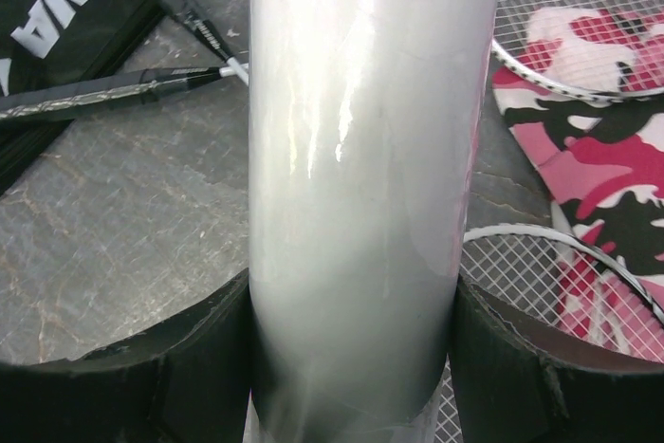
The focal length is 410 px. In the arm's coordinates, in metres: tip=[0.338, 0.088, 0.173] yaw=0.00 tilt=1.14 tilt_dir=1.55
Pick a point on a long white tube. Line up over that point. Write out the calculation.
Long white tube: at (365, 180)
Where the gripper would land: (353, 275)
Error right in the picture ≈ 0.002 m
Error up in the picture ≈ 0.012 m
Picture right, in the arm's axes = (cos(yaw), sin(yaw)) = (cos(0.00), sin(0.00)) = (1.000, 0.000)
Picture up, in the arm's axes = (-sin(yaw), cos(yaw)) = (0.000, 1.000)
Move = error right × picture right + error up × picture up = 0.002 × (1.000, 0.000) + 0.012 × (0.000, 1.000) = (0.002, 0.012) m
Goal = tip + move = (0.338, 0.088) + (0.002, 0.012) = (0.340, 0.100) m
Distance to move = √(0.002² + 0.012²) = 0.012 m
Already lined up (within 0.02 m)? 0.012 < 0.02, so yes
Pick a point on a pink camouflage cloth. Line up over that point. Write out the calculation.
Pink camouflage cloth: at (650, 180)
Where the gripper would land: (353, 275)
Error right in the picture ≈ 0.220 m
Error up in the picture ≈ 0.087 m
Picture right, in the arm's axes = (cos(yaw), sin(yaw)) = (cos(0.00), sin(0.00)) = (1.000, 0.000)
Picture up, in the arm's axes = (-sin(yaw), cos(yaw)) = (0.000, 1.000)
Move = error right × picture right + error up × picture up = 0.220 × (1.000, 0.000) + 0.087 × (0.000, 1.000) = (0.220, 0.087) m
Goal = tip + move = (0.338, 0.088) + (0.220, 0.087) = (0.558, 0.175) m
Distance to move = √(0.220² + 0.087²) = 0.237 m
Already lined up (within 0.02 m)? 0.237 ≥ 0.02, so no
